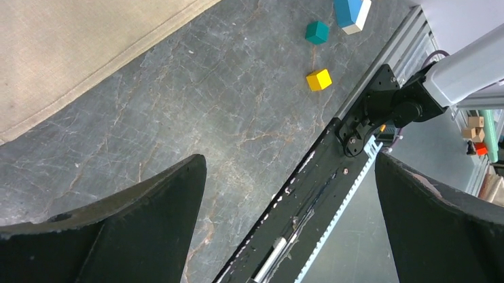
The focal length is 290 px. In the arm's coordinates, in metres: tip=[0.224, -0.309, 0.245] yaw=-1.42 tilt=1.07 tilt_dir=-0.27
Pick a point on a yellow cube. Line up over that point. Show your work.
Yellow cube: pixel (318, 79)
Going straight down, the gripper lands at: (167, 145)
Gap right in the picture ≈ 0.213 m
Gap up in the picture ≈ 0.097 m
Picture right, in the arm's axes = (cos(yaw), sin(yaw)) = (cos(-1.42), sin(-1.42)) = (0.150, -0.989)
Picture up, in the arm's axes = (-sin(yaw), cos(yaw)) = (0.989, 0.150)
Move = gap right · picture right + gap up · picture up = 0.213 · (0.150, -0.989) + 0.097 · (0.989, 0.150) = (0.128, -0.196) m
Goal = tip + move = (0.224, -0.309) + (0.128, -0.196) = (0.352, -0.505) m
Distance to move = √(0.128² + (-0.196)²) = 0.234 m
Lined up before the move (within 0.02 m)? 0.234 ≥ 0.02, so no
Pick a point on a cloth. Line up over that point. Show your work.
Cloth: pixel (92, 8)
Going straight down, the gripper lands at: (167, 145)
Gap right in the picture ≈ -0.076 m
Gap up in the picture ≈ 0.140 m
Picture right, in the arm's axes = (cos(yaw), sin(yaw)) = (cos(-1.42), sin(-1.42)) = (0.150, -0.989)
Picture up, in the arm's axes = (-sin(yaw), cos(yaw)) = (0.989, 0.150)
Move = gap right · picture right + gap up · picture up = -0.076 · (0.150, -0.989) + 0.140 · (0.989, 0.150) = (0.127, 0.096) m
Goal = tip + move = (0.224, -0.309) + (0.127, 0.096) = (0.351, -0.213) m
Distance to move = √(0.127² + 0.096²) = 0.159 m
Lined up before the move (within 0.02 m)? 0.159 ≥ 0.02, so no
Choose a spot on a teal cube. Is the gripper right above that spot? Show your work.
Teal cube: pixel (316, 30)
Going straight down, the gripper lands at: (167, 145)
Gap right in the picture ≈ 0.208 m
Gap up in the picture ≈ 0.171 m
Picture right, in the arm's axes = (cos(yaw), sin(yaw)) = (cos(-1.42), sin(-1.42)) = (0.150, -0.989)
Picture up, in the arm's axes = (-sin(yaw), cos(yaw)) = (0.989, 0.150)
Move = gap right · picture right + gap up · picture up = 0.208 · (0.150, -0.989) + 0.171 · (0.989, 0.150) = (0.200, -0.180) m
Goal = tip + move = (0.224, -0.309) + (0.200, -0.180) = (0.424, -0.489) m
Distance to move = √(0.200² + (-0.180)²) = 0.269 m
Lined up (within 0.02 m)? 0.269 ≥ 0.02, so no
